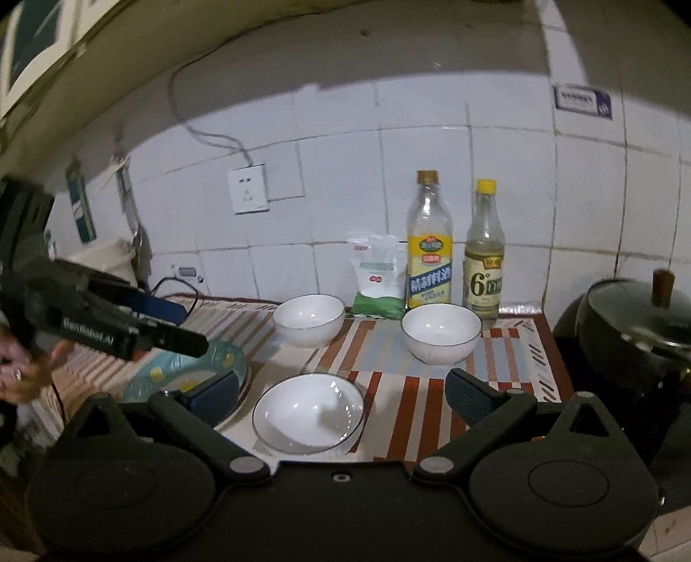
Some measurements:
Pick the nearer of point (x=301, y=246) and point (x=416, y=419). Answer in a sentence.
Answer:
Point (x=416, y=419) sits closer.
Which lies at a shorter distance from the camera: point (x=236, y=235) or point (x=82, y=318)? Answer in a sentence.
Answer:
Point (x=82, y=318) is in front.
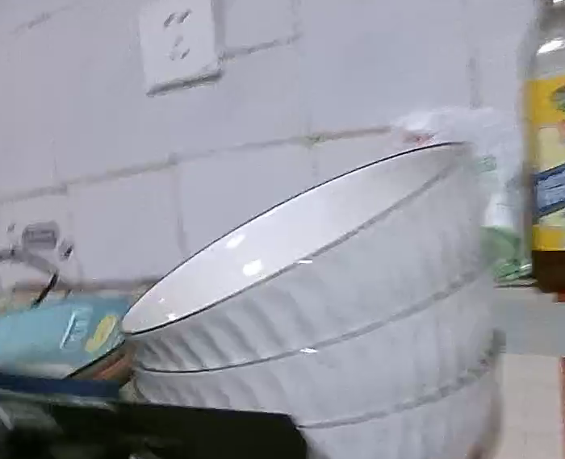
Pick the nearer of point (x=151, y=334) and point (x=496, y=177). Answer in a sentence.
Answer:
Point (x=151, y=334) sits closer.
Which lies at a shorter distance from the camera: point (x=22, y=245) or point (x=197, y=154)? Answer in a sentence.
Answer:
Point (x=197, y=154) is in front.
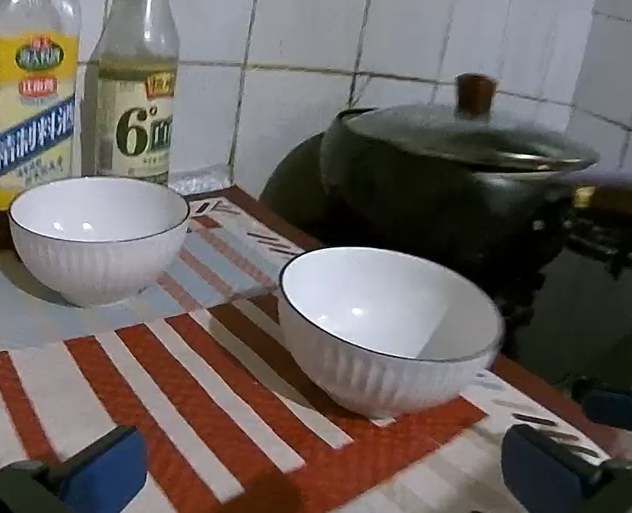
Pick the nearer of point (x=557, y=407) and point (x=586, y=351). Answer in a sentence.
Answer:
Point (x=557, y=407) sits closer.
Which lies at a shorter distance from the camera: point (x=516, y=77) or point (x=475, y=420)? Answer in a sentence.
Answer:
Point (x=475, y=420) is in front.
